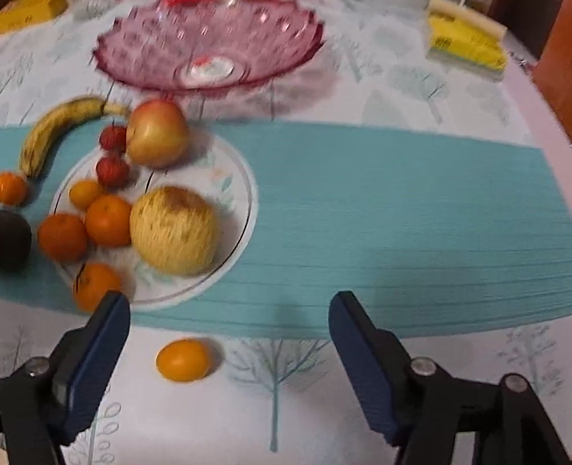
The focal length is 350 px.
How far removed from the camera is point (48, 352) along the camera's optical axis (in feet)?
0.72

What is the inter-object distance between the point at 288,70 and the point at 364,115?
11.8cm

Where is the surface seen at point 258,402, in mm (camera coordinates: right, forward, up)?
(-16, 225, -120)

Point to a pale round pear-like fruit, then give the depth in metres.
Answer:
(174, 230), 0.224 metres

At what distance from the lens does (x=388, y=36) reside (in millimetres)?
491

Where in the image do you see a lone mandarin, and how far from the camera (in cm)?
[184, 360], 21.2 cm

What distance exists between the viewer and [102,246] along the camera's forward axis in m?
0.27

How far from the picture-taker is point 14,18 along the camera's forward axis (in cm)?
47.8

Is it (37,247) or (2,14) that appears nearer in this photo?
(37,247)

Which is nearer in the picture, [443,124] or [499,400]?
[499,400]

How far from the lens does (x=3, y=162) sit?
1.017 ft

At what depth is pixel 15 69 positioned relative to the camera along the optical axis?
0.41 metres

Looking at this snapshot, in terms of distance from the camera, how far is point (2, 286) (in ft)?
0.79

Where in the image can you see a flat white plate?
[234, 205]

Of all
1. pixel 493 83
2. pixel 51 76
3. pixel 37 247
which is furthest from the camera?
pixel 493 83

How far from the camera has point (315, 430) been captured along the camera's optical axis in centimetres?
21.7

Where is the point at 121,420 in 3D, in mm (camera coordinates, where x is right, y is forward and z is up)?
(-111, 205, -139)

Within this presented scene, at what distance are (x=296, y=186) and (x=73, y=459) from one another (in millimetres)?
300

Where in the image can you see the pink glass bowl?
(208,44)

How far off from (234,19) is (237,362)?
1.450ft

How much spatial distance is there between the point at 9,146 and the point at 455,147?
544 mm

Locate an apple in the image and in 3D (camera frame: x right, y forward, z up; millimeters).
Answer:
(158, 133), at (-108, 276, 84)
